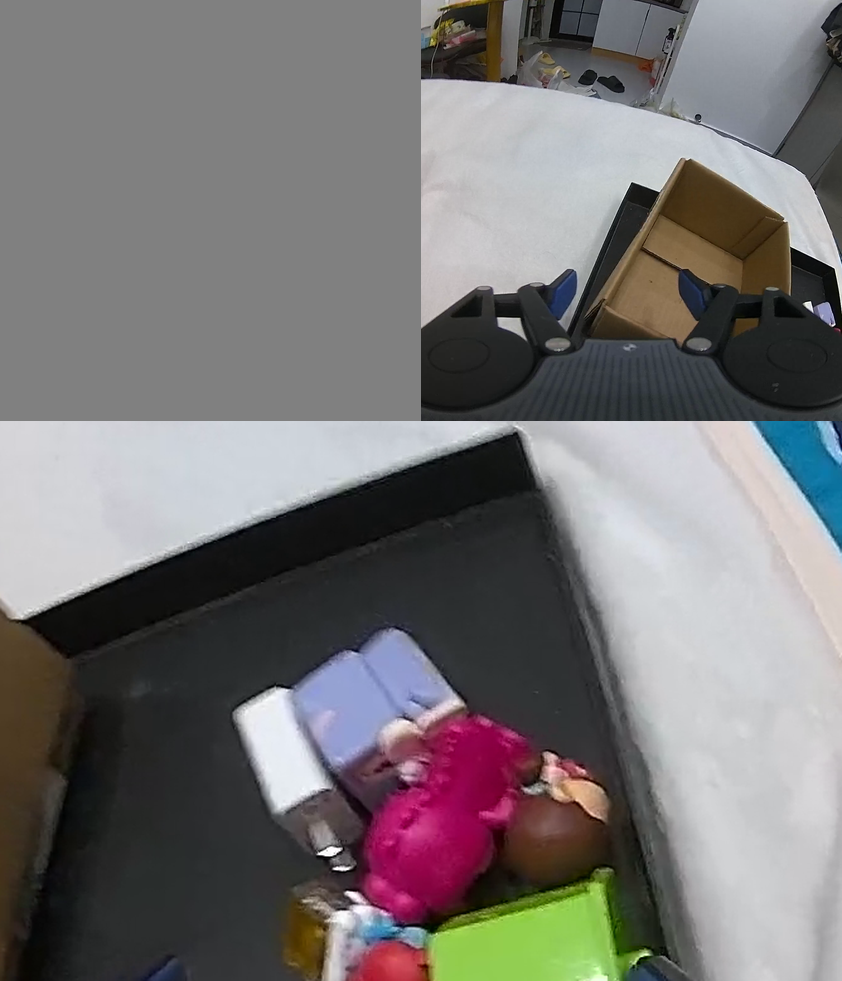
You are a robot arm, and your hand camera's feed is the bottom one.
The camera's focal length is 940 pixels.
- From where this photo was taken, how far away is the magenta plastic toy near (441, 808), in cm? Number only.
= 27.6
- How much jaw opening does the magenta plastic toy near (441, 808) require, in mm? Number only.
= 33
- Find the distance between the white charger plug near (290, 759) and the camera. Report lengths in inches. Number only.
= 11.9
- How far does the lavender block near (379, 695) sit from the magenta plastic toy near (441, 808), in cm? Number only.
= 4.3
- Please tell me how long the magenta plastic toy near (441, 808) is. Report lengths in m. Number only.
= 0.065
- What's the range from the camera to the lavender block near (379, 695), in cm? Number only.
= 29.3
